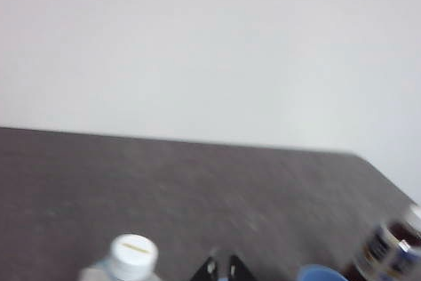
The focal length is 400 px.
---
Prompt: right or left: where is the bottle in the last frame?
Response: Right.

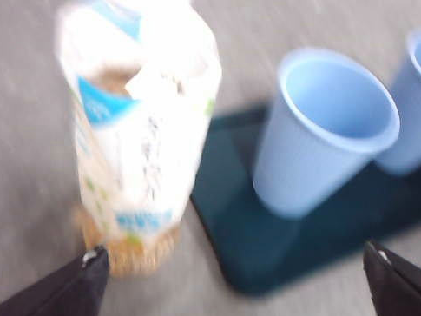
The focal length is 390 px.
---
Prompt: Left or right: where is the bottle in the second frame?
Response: Left.

